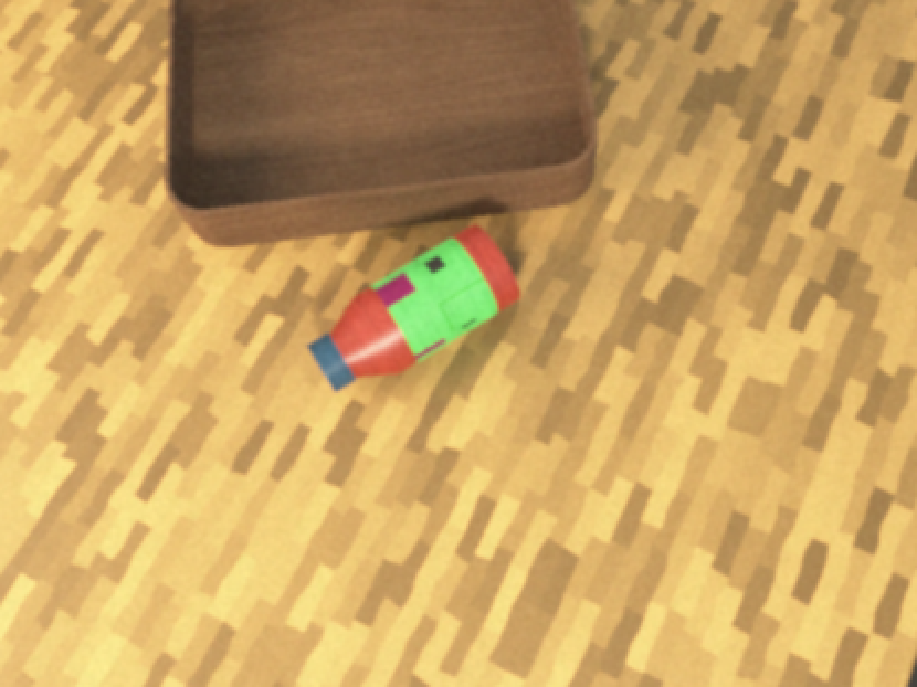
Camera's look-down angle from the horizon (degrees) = 70 deg
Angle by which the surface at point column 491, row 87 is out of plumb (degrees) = 90 deg
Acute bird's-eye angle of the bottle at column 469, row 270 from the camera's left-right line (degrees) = 32 deg
